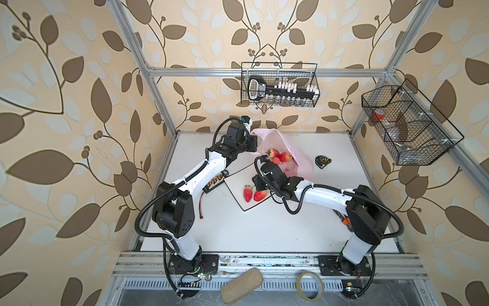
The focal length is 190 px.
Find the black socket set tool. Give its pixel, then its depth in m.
(258, 88), 0.856 m
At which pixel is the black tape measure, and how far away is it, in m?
(321, 161), 1.045 m
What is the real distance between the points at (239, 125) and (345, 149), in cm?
79.3
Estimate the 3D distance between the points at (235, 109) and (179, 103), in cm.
33.0
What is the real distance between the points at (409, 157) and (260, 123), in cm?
77.5
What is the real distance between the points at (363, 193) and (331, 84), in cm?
70.8
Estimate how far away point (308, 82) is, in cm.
98.3
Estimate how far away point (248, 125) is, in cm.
77.5
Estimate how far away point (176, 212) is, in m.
0.46
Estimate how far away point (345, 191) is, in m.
0.50
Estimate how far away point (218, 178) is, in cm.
99.8
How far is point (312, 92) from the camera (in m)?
0.84
